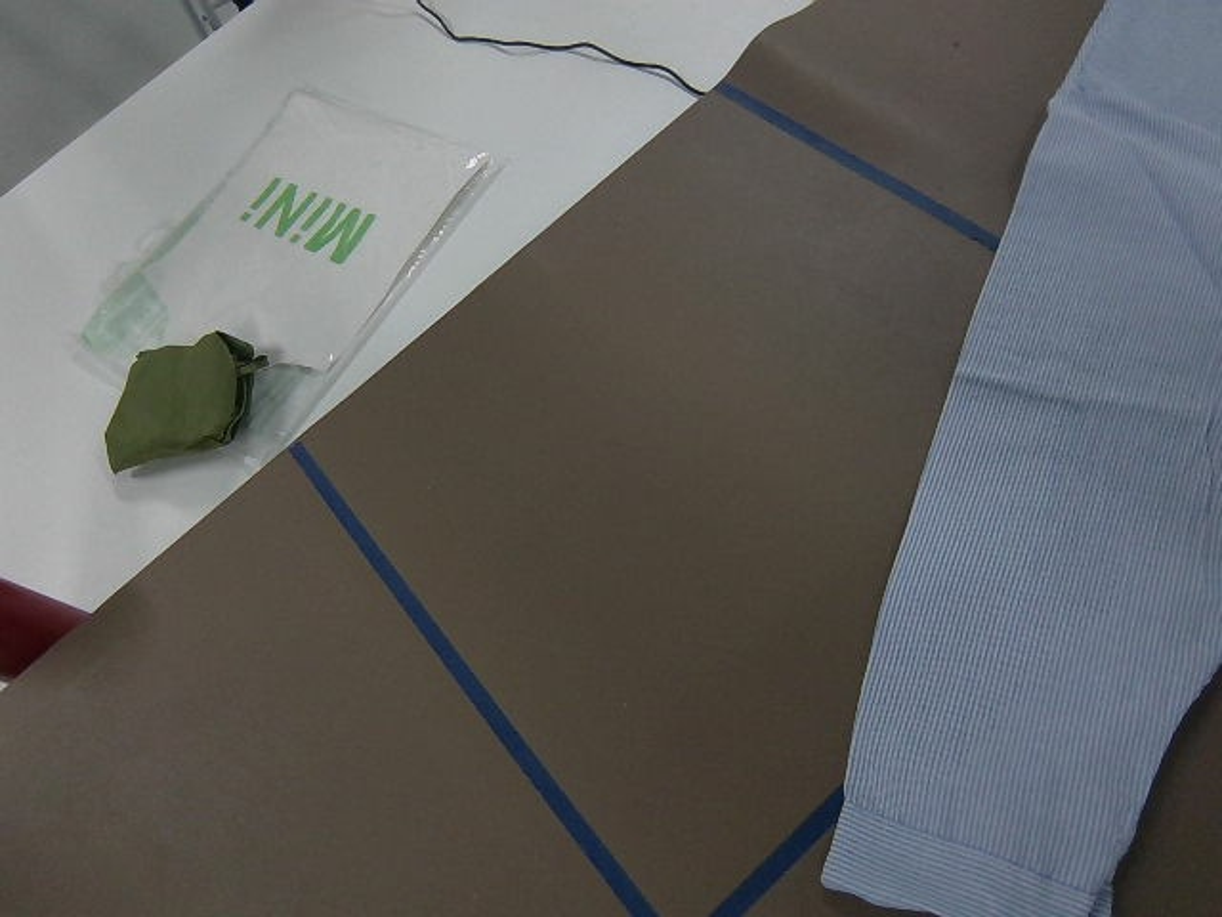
(1) Tell me how far into the scene the green pouch sits, measured from the camera.
(a) 1597 millimeters
(b) 3468 millimeters
(c) 339 millimeters
(d) 735 millimeters
Solution: (d) 735 millimeters
(2) how wide is the green pouch, more than 200 millimeters?
(a) No
(b) Yes
Solution: (a) No
